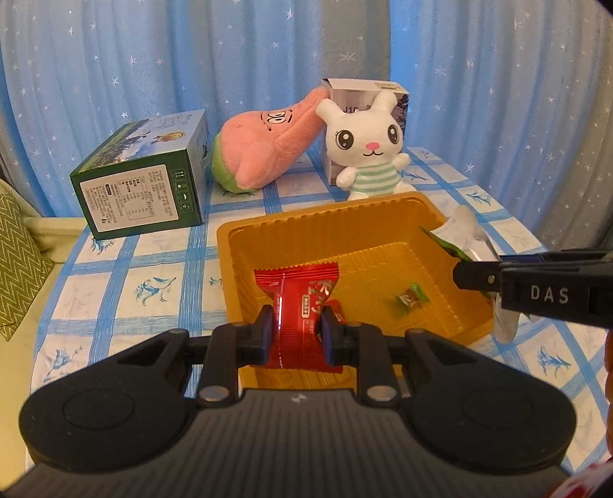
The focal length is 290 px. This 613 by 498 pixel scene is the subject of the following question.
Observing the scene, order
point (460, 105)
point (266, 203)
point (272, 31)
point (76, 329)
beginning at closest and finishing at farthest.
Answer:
1. point (76, 329)
2. point (266, 203)
3. point (272, 31)
4. point (460, 105)

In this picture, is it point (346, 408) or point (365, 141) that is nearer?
point (346, 408)

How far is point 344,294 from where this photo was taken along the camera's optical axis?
0.322 meters

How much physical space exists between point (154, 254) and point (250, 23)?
557mm

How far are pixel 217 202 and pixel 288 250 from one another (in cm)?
20.0

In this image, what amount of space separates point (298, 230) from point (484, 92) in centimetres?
65.8

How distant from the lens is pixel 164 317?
296mm

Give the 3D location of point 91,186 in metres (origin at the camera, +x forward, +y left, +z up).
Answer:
(0.340, 0.309, 0.084)

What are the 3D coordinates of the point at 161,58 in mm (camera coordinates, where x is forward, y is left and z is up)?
(542, 340, 457)

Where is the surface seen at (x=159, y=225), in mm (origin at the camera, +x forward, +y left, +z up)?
(408, 215, 27)

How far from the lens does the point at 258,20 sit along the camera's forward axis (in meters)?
0.519

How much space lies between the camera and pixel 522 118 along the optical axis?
0.538 meters

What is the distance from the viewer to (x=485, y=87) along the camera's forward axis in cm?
54.5

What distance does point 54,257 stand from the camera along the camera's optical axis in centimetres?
80.9

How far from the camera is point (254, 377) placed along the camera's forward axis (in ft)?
0.617

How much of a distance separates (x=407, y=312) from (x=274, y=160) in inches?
11.94

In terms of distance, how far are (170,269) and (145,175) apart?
139 mm

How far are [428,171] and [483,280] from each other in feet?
1.631

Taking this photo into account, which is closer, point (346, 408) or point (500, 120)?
point (346, 408)

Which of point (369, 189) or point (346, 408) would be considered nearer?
point (346, 408)

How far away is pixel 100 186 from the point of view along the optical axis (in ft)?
1.134

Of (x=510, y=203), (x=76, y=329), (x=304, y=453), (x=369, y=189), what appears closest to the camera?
(x=304, y=453)

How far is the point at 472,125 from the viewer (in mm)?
622
